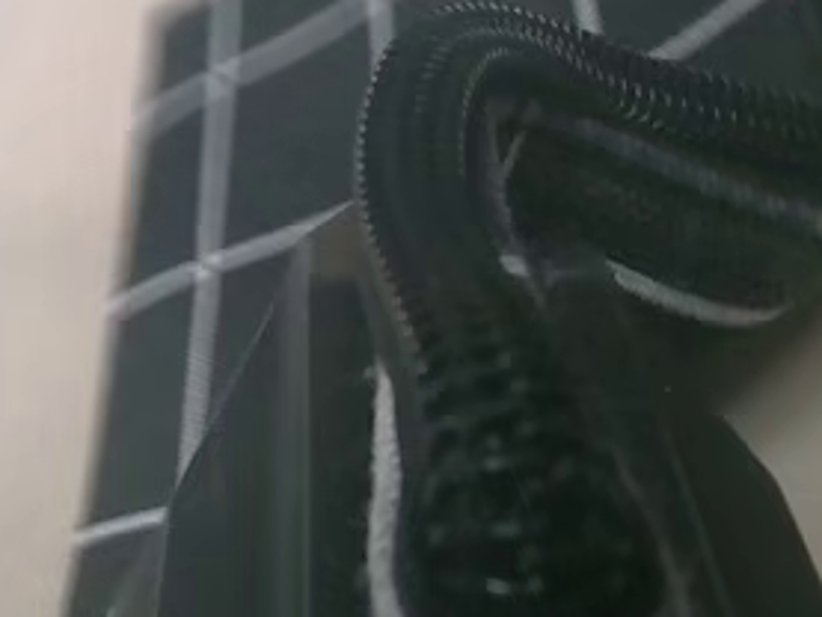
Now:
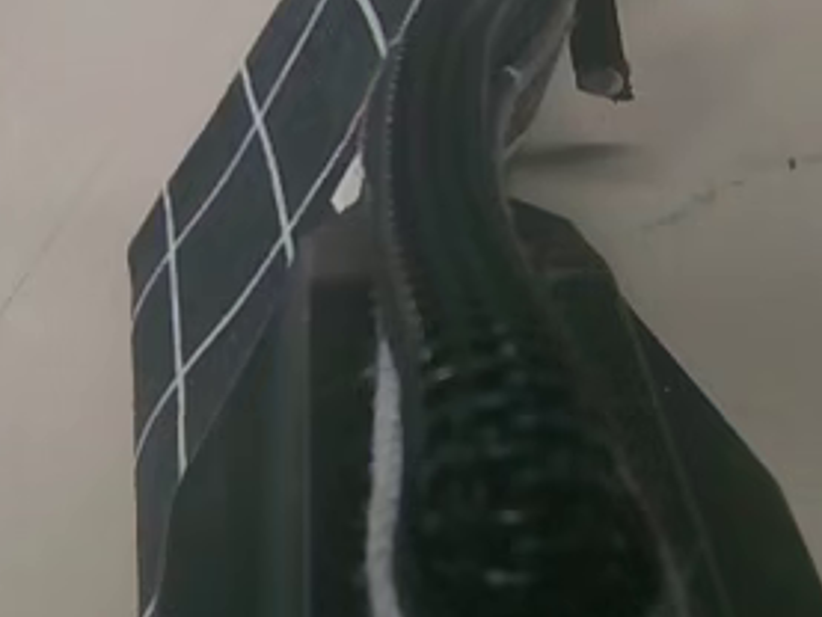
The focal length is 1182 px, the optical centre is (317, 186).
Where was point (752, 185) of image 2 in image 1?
hidden
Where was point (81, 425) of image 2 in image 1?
out of view
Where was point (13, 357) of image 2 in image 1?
out of view
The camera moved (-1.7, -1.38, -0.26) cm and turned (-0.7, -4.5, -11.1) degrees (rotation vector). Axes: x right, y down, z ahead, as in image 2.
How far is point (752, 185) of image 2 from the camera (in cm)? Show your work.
Same point in image 1: hidden, so can't triangulate
Depth by eye ≈ 17.3 cm
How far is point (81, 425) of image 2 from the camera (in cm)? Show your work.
Same point in image 1: out of view, so can't triangulate
Depth by eye ≈ 24.1 cm
